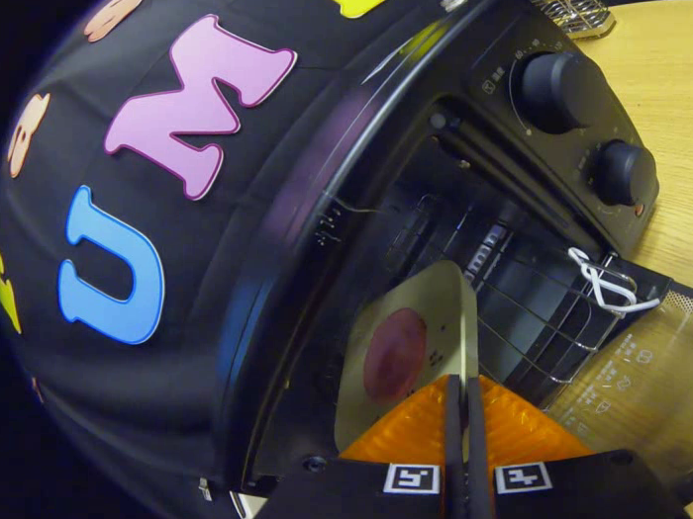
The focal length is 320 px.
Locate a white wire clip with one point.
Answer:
[606,281]

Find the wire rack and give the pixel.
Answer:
[537,320]

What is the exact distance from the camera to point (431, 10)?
21.19 inches

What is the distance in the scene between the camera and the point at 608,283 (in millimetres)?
123

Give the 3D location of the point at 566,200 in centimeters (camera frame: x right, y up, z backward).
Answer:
(9.3, 3.0, -11.4)

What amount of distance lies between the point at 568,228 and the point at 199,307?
26.55 inches

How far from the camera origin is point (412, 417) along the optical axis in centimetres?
10.4

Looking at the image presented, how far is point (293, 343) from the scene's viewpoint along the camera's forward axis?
3.91 inches

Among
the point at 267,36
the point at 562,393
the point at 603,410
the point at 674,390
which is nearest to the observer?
the point at 674,390

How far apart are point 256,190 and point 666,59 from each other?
67.4cm

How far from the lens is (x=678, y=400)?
3.54 inches

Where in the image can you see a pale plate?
(425, 301)

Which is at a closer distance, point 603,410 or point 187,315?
point 603,410

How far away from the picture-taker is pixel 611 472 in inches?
1.61

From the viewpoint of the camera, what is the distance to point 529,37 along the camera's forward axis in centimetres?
7.5

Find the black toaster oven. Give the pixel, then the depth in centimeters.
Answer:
(502, 68), 8.0 centimeters

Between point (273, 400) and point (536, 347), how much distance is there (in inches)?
6.34

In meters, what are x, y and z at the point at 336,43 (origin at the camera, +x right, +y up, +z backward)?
(-0.072, 0.505, -0.542)

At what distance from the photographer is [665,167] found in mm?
143

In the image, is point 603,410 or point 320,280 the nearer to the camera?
point 320,280

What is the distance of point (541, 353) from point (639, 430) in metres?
0.091
